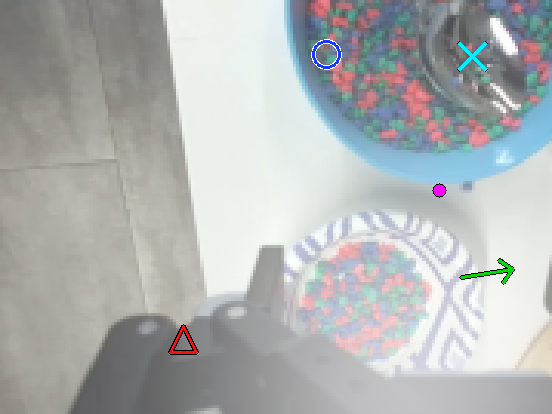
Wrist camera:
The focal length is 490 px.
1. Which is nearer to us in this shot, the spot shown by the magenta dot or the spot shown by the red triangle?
spot shown by the red triangle
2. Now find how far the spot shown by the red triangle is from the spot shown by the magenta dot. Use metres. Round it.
0.26
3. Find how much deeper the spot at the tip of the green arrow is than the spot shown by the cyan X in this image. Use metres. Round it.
0.08
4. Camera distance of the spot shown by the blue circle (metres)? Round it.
0.26
